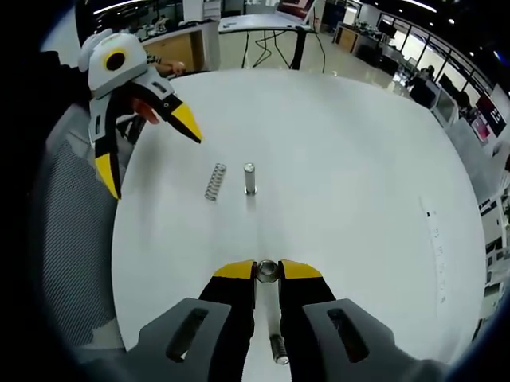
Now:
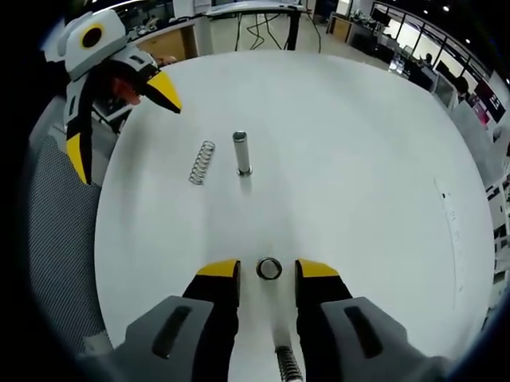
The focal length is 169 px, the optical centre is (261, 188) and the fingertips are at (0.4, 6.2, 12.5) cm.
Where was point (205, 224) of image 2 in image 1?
[217, 234]
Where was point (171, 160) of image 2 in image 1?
[187, 176]
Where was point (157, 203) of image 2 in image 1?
[175, 214]
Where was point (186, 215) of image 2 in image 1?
[201, 225]
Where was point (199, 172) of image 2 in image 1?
[213, 190]
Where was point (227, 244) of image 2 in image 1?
[234, 252]
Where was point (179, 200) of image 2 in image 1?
[195, 213]
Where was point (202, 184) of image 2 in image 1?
[215, 200]
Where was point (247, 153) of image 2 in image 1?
[254, 179]
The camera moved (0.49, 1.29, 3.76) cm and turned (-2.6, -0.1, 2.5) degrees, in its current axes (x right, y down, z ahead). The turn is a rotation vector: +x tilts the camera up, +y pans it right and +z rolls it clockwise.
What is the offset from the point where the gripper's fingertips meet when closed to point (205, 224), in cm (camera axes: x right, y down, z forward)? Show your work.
Same point in image 1: (217, 234)
Lens distortion: small
Corrected for the turn = (217, 234) rotated by (2.6, 0.1, -2.5) degrees = (220, 228)
Shift in x = 220 - 205 = 15 px
Pixels from centre = 220 - 261 = -41 px
Depth = (focal length × move right - pixels from centre × move ahead) / shift = (169 × 0.49 - (-41) × 3.76) / 15 = (82.81 - (-154.16)) / 15 = 236.97 / 15 = 15.8 cm
Right of the camera ≈ -5.6 cm
Down from the camera ≈ 3.6 cm
From the fingertips = (right, down, depth) - fingertips = (-5.6, 3.6, 15.8) - (0.4, 6.2, 12.5) = (-6.0, -2.6, 3.3) cm
Between the fingers? no
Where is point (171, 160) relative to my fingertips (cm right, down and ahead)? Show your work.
Same point in image 1: (187, 176)
Lens distortion: too large to triangulate
Estimated depth ≈ 19.1 cm
Right of the camera ≈ -11.4 cm
Down from the camera ≈ -3.6 cm
From the fingertips = (right, down, depth) - fingertips = (-11.4, -3.6, 19.1) - (0.4, 6.2, 12.5) = (-11.8, -9.8, 6.6) cm
Between the fingers? no
